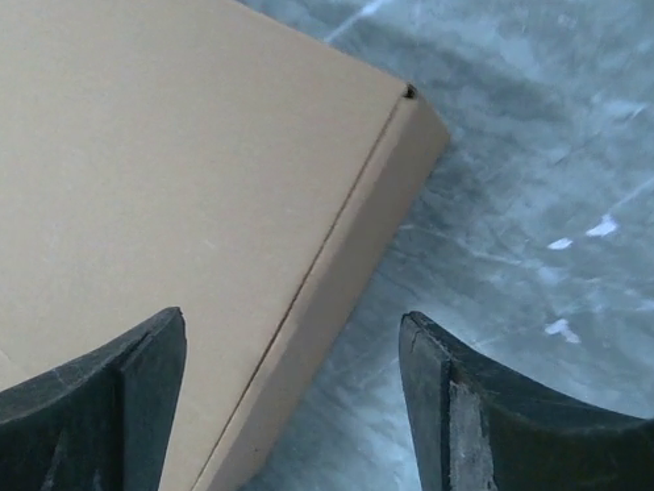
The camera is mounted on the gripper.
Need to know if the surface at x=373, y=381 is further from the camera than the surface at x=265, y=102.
yes
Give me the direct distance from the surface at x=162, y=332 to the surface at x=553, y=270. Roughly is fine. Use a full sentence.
The vector from the surface at x=162, y=332 to the surface at x=553, y=270 has a length of 15 centimeters.
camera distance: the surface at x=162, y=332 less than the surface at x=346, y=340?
yes
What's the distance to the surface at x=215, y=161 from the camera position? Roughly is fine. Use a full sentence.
From the viewpoint of this photo, the surface at x=215, y=161 is 19 centimeters away.
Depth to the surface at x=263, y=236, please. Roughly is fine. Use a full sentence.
From the viewpoint of this photo, the surface at x=263, y=236 is 18 centimeters away.
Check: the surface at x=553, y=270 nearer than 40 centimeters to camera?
yes
